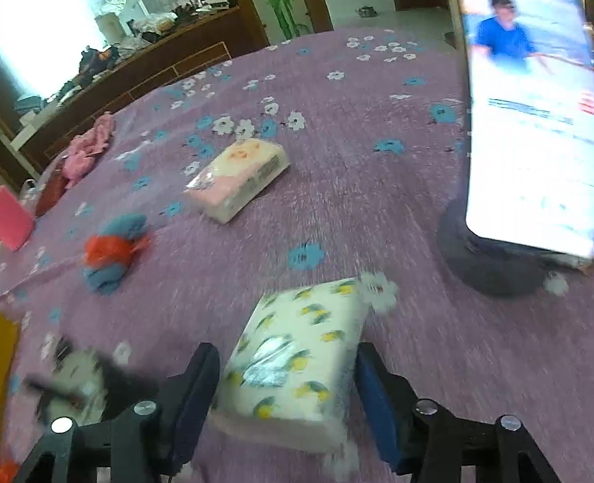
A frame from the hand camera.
(1) Distance of the spot at pixel x=350, y=377 from the lens? [centimeters] Number only.
Solution: 10.2
(2) So how far away from us is the lemon-print tissue pack at x=300, y=361 in this picture? [centimeters] Number only.
Solution: 10.3
(3) When you look at this photo, can you tell me which of the two, the spot at pixel x=364, y=338 or the spot at pixel x=247, y=168, is positioned farther away from the camera that took it?
Solution: spot at pixel x=247, y=168
(4) Please tell me the depth of the spot at pixel x=288, y=345 as seen from the camera. [centimeters] Number only.
Solution: 11.3
(5) Estimate depth: the spot at pixel x=523, y=311. [centimeters] Number only.
Solution: 13.2
(6) i need the depth for the spot at pixel x=227, y=266
[centimeters] Number only.
Solution: 20.7
(7) How far from the camera would you say the spot at pixel x=68, y=120 is? [centimeters] Number only.
Solution: 94.5
